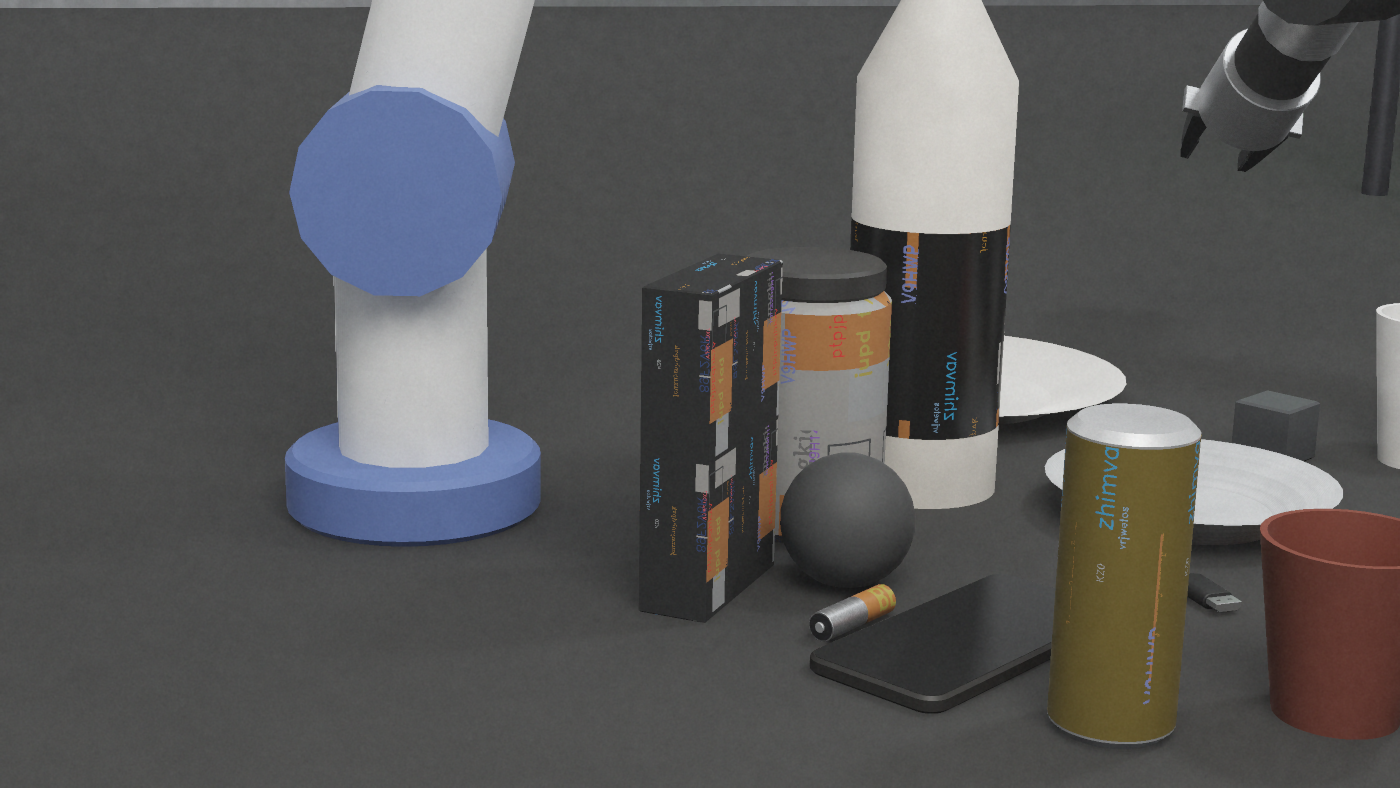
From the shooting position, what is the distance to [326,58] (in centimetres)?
334.6

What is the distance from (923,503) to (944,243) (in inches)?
5.77

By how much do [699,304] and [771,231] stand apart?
3.329 feet

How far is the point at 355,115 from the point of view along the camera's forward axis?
98.9 cm

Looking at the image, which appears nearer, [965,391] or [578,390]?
[965,391]

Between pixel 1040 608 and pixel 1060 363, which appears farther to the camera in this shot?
pixel 1060 363

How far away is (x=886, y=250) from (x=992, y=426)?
0.396 feet

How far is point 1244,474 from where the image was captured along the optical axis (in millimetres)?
1150

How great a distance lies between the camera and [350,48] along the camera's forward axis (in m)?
3.513

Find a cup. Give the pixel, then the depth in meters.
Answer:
(1333,621), 0.815 meters

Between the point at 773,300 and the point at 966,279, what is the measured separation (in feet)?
0.507

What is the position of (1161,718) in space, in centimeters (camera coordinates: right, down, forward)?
(18.8, 13.2, 81.8)

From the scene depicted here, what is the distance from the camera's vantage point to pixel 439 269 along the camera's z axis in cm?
101.1

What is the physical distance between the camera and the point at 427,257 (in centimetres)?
100.9

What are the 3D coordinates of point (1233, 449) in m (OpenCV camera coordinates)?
(0.310, 0.032, 1.167)

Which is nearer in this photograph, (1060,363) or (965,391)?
(965,391)

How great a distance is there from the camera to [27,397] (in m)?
1.302

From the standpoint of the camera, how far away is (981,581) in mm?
983

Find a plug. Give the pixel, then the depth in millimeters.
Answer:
(1211, 594), 972 millimeters
